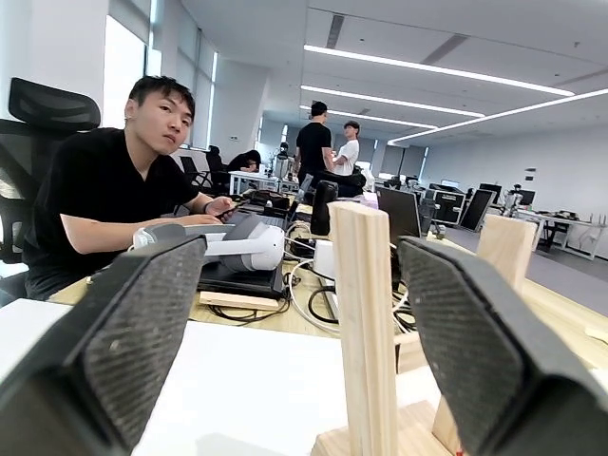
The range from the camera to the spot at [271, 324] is 47 centimeters.
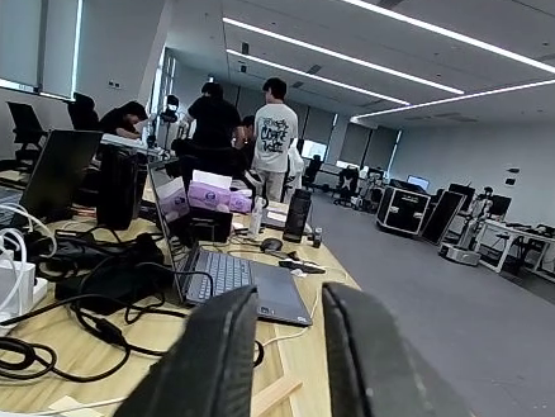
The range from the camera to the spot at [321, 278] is 103 centimeters.
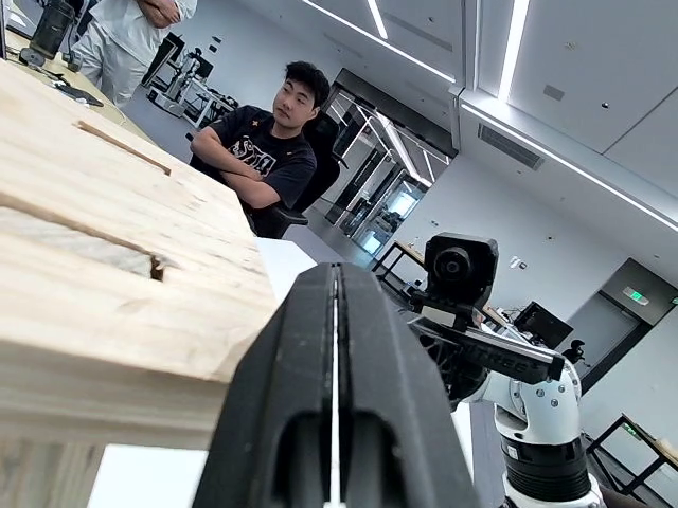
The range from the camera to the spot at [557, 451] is 27 centimeters.
